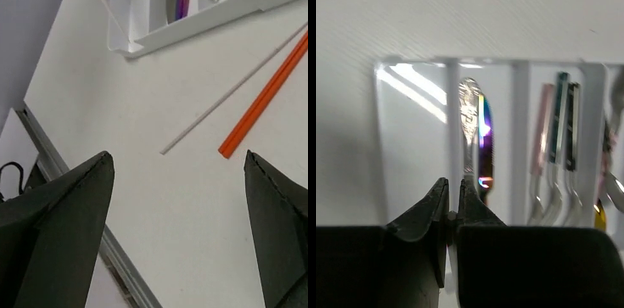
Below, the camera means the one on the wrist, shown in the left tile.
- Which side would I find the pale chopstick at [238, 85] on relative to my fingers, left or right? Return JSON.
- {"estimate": "right"}
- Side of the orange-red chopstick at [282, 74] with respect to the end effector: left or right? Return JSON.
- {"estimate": "right"}
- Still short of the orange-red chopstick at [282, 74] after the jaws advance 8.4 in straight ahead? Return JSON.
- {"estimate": false}
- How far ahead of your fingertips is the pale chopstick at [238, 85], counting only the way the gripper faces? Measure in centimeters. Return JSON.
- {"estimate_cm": 16.9}
